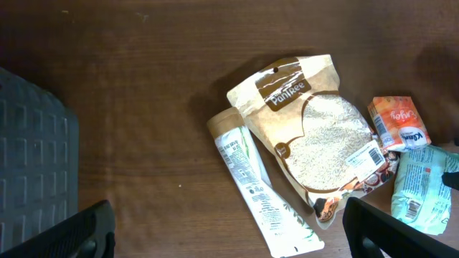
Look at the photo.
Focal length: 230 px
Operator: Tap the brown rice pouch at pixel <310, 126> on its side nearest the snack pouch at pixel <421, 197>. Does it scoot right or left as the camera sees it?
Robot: left
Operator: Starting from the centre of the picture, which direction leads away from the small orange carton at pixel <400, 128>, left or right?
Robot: left
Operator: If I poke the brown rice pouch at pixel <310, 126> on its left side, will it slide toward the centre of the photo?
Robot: no
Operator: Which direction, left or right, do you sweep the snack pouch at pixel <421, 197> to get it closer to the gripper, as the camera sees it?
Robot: left
